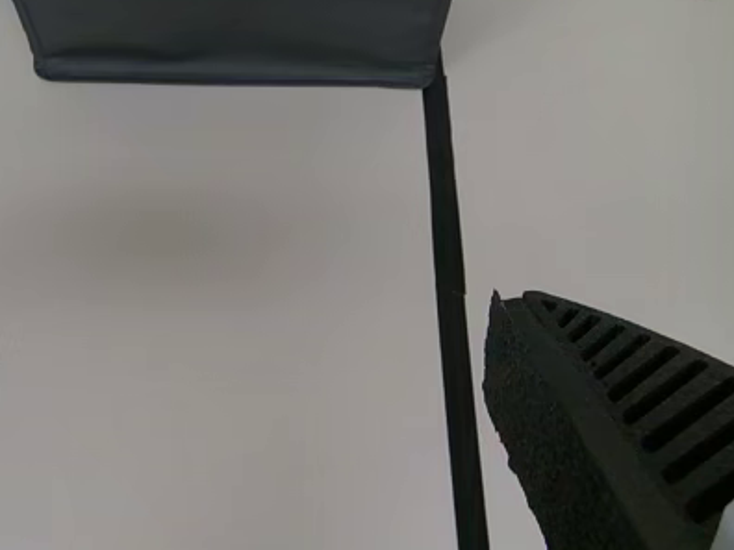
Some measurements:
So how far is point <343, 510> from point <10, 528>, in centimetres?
18.9 cm

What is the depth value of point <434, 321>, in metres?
0.472 m

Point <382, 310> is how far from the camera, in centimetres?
47.1 cm

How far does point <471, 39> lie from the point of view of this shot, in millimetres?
572 mm

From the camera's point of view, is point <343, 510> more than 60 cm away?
no

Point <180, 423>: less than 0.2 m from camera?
no

